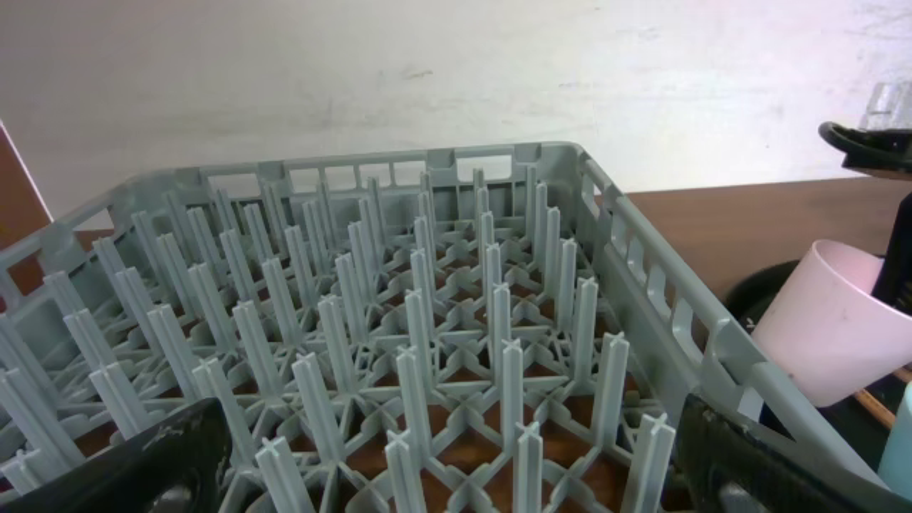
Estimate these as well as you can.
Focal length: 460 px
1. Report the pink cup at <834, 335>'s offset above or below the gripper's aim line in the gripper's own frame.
down 77 millimeters
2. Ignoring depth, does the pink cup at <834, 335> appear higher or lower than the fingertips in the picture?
higher
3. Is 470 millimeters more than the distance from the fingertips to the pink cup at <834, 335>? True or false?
true
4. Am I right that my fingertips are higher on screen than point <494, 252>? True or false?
false
